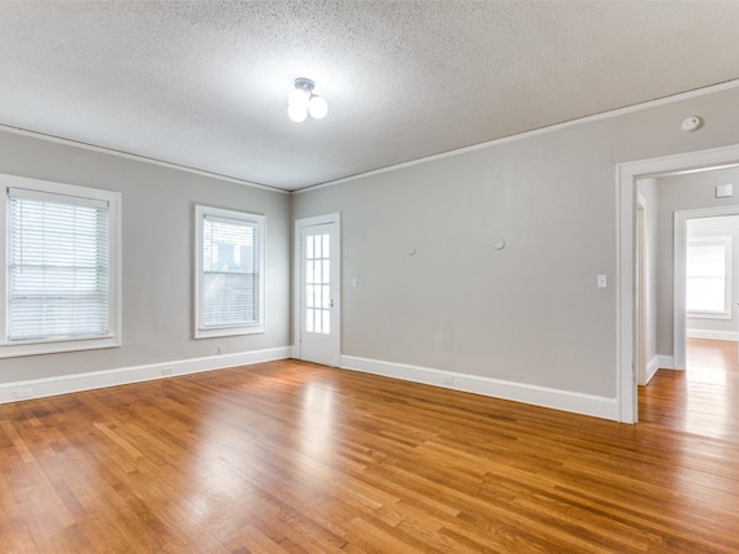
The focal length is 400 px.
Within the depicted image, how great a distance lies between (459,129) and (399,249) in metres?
1.72

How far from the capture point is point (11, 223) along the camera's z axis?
13.3 ft

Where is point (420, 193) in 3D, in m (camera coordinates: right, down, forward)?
(0.64, -1.05, 5.01)

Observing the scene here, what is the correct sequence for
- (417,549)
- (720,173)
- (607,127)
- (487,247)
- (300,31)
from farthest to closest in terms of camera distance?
(720,173), (487,247), (607,127), (300,31), (417,549)

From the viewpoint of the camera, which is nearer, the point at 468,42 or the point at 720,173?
the point at 468,42

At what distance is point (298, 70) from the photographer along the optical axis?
2903 mm

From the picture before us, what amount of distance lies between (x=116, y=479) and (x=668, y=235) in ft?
22.6

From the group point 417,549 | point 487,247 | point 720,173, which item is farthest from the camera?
point 720,173

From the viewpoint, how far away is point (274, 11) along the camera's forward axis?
2.27 metres

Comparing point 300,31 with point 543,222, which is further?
point 543,222

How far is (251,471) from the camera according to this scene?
102 inches

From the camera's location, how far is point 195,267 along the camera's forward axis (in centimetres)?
549

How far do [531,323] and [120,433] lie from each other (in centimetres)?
385

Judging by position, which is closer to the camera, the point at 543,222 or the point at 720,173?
the point at 543,222

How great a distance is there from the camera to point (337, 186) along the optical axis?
6011mm

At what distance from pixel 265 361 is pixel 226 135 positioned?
350cm

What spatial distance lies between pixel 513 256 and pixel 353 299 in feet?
7.88

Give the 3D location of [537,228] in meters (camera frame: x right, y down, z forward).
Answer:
(1.70, -0.49, 4.04)

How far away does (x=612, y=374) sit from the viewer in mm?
3549

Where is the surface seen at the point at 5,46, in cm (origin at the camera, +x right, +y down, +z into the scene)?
(-239, -152, 261)

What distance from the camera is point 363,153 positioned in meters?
4.81

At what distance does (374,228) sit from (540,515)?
13.2ft

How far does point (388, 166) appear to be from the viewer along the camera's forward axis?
5313 mm
